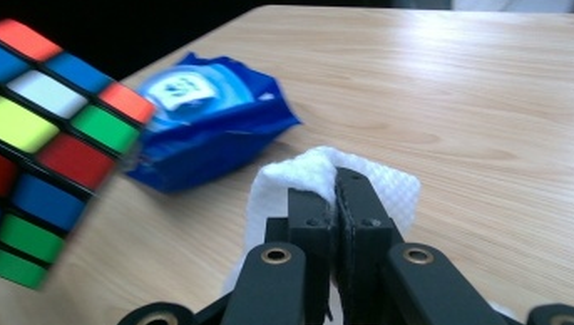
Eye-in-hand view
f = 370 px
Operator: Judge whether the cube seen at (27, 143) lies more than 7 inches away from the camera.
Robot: No
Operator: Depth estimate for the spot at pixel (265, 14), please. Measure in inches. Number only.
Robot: 23.6
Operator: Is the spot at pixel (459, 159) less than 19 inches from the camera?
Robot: Yes
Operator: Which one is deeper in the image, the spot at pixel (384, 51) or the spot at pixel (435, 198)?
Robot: spot at pixel (384, 51)
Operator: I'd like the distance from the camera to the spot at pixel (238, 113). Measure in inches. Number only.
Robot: 10.3
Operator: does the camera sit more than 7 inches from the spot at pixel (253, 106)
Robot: Yes
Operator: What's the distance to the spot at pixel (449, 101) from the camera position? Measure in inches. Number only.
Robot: 11.7
